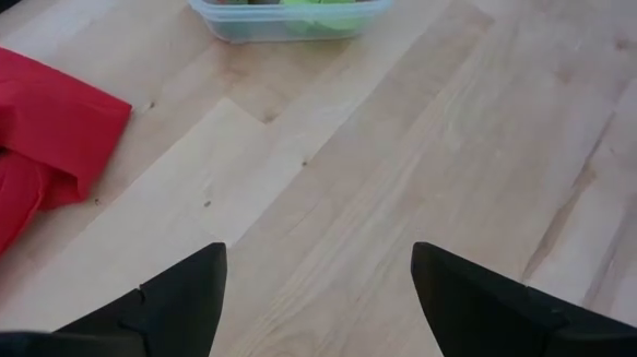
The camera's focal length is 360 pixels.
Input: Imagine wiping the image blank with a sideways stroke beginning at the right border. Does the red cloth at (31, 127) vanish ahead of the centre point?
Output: no
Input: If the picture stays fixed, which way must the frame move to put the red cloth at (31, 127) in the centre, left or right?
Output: left
